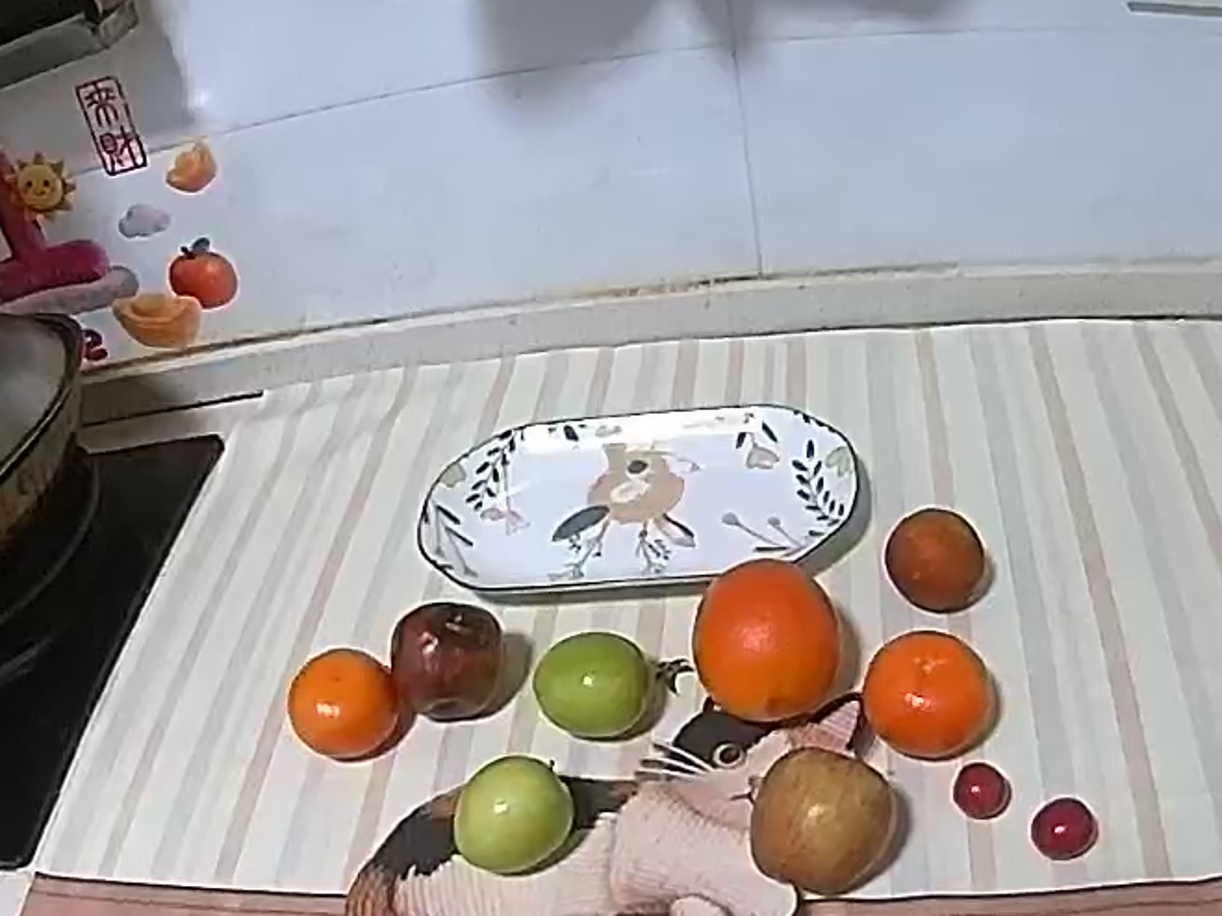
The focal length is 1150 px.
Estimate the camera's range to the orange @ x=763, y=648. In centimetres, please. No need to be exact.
Roughly 57 centimetres
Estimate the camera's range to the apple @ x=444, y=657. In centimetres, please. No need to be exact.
Roughly 59 centimetres
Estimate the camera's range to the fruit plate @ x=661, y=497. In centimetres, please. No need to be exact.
Roughly 72 centimetres
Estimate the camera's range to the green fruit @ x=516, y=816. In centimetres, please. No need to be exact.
Roughly 53 centimetres
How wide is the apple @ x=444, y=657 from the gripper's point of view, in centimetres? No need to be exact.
Roughly 6 centimetres
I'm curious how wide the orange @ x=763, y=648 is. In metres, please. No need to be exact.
Roughly 0.07 metres
